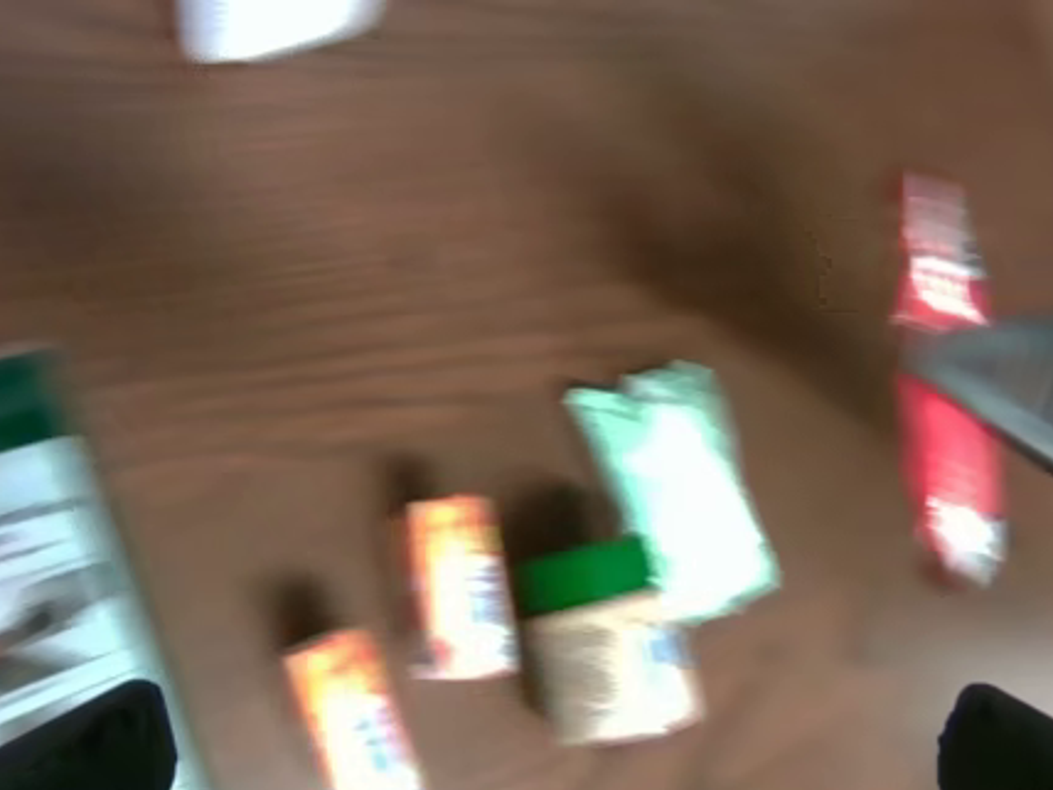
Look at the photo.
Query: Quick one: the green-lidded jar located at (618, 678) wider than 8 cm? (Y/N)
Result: N
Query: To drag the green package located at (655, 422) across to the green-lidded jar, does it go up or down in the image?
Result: down
